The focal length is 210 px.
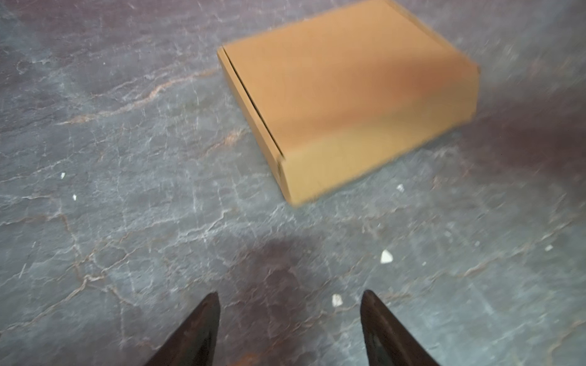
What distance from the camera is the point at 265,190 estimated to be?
18.5 cm

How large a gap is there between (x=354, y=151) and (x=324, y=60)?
0.289ft

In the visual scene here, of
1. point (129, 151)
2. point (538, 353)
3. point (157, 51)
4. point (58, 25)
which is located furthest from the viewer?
point (58, 25)

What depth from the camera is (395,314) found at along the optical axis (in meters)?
0.146

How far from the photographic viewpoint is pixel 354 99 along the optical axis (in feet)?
0.551

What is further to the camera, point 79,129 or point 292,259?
point 79,129

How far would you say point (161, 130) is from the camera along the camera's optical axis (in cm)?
21.3

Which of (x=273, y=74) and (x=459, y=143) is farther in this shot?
(x=459, y=143)

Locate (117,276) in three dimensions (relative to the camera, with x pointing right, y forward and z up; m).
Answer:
(-0.131, 0.154, -0.065)

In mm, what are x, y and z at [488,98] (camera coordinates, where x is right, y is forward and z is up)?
(213, 233, 87)

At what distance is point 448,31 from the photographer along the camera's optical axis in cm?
28.5

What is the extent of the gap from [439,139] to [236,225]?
0.207 metres

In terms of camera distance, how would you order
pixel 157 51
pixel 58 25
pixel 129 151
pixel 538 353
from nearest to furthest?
1. pixel 538 353
2. pixel 129 151
3. pixel 157 51
4. pixel 58 25

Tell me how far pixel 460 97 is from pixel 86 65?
41.3cm

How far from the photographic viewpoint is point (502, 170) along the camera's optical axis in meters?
0.195

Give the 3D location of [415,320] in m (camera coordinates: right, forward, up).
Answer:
(0.083, 0.144, -0.087)

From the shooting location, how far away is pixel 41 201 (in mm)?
180

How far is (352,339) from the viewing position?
13.9cm

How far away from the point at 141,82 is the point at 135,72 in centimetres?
2.2

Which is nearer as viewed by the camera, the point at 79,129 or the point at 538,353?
the point at 538,353

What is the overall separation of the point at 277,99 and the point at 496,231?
201mm

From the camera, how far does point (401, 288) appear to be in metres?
0.153

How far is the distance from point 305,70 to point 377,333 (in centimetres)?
18.1
